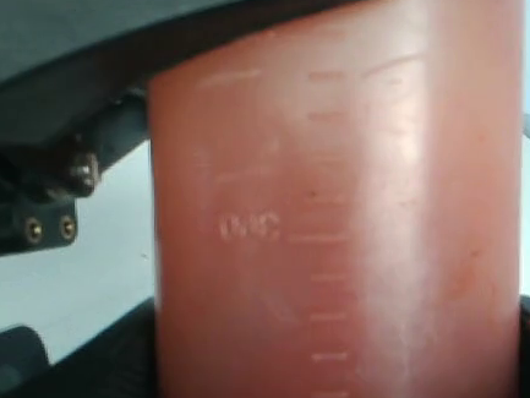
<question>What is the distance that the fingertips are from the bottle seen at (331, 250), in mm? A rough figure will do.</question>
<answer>Approximately 46 mm.</answer>
